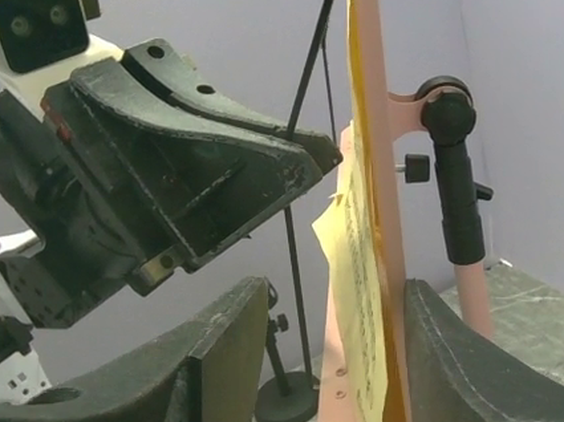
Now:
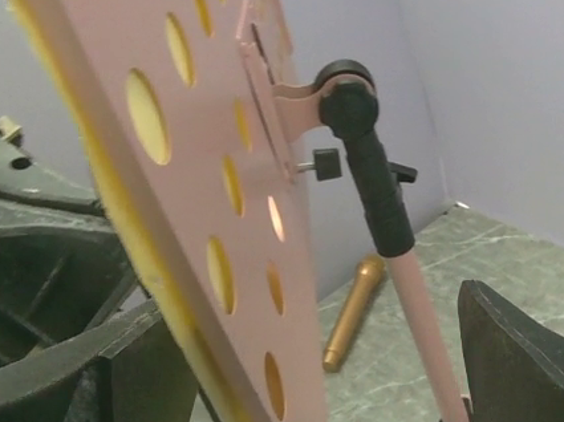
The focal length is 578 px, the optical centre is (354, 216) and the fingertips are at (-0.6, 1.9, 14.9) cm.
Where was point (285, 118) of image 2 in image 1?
[390, 119]
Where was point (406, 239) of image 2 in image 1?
[477, 250]
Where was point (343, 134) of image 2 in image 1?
[438, 139]
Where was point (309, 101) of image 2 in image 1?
[414, 106]
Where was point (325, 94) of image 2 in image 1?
[430, 100]
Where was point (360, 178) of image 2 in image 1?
[444, 185]
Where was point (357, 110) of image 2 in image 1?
[456, 117]
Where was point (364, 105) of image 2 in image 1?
[463, 113]
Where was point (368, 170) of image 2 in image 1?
[452, 178]
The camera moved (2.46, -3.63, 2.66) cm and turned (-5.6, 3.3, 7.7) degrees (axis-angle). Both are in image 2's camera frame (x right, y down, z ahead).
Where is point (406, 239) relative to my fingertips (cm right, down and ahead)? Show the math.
Same point in image 1: (477, 250)
Lens distortion: small
Corrected for the turn = (477, 250) rotated by (5.6, -3.3, -7.7) degrees = (442, 179)
Parallax in y = 179 − 239 = -60 px
Pixels from centre = 179 − 216 = -37 px
Depth = (focal length × move down − pixels from centre × move ahead) / parallax = (578 × (-3.63) − (-37) × 2.66) / (-60) = (-2098.14 − (-98.42)) / (-60) = -1999.72 / (-60) = 33.3 cm
Right of the camera = (x − centre x) × depth / focal length = (406 − 354) × 33.3 / 578 = 3.0 cm
Down from the camera = (y − centre y) × depth / focal length = (239 − 216) × 33.3 / 578 = 1.3 cm
Offset = (right, down, depth) − fingertips = (3.0, 1.3, 33.3) − (-0.6, 1.9, 14.9) = (3.6, -0.6, 18.4) cm
Would the fingertips close on that exact spot? no
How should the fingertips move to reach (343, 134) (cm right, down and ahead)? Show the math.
Same point in image 1: (438, 139)
Lens distortion: small
Corrected for the turn = (438, 139) rotated by (5.6, -3.3, -7.7) degrees = (391, 73)
Parallax in y = 73 − 134 = -61 px
Pixels from centre = 73 − 216 = -143 px
Depth = (focal length × move down − pixels from centre × move ahead) / parallax = (578 × (-3.63) − (-143) × 2.66) / (-61) = (-2098.14 − (-380.38)) / (-61) = -1717.76 / (-61) = 28.2 cm
Right of the camera = (x − centre x) × depth / focal length = (343 − 354) × 28.2 / 578 = -0.5 cm
Down from the camera = (y − centre y) × depth / focal length = (134 − 216) × 28.2 / 578 = -4.0 cm
Offset = (right, down, depth) − fingertips = (-0.5, -4.0, 28.2) − (-0.6, 1.9, 14.9) = (0.1, -5.9, 13.3) cm
Would the fingertips close on that exact spot? no
